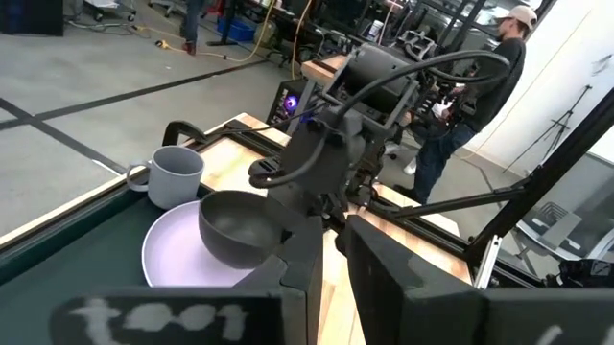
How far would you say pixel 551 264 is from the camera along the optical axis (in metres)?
2.441

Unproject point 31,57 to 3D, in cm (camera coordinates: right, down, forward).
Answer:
(-218.8, -92.7, 242.2)

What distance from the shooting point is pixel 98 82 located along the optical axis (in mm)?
2539

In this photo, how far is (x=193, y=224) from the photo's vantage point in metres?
0.532

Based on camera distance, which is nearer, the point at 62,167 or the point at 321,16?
the point at 62,167

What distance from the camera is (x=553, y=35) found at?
13.967ft

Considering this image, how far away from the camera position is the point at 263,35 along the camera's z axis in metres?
5.018

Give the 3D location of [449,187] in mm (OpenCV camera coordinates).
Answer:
(1699, 142, 3753)

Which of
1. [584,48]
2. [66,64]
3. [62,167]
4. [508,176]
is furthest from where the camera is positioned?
[508,176]

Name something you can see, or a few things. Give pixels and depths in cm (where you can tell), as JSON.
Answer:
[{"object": "person", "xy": [475, 91]}, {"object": "plate", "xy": [177, 259], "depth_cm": 47.3}]

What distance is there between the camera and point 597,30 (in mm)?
4079

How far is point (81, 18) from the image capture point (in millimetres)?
3426

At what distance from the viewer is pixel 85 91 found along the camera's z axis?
2365mm

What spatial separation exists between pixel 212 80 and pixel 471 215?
10.660ft

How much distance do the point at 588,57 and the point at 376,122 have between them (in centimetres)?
564.6

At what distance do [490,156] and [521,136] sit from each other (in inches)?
20.55

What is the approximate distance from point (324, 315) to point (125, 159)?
1889 mm

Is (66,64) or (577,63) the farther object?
(577,63)
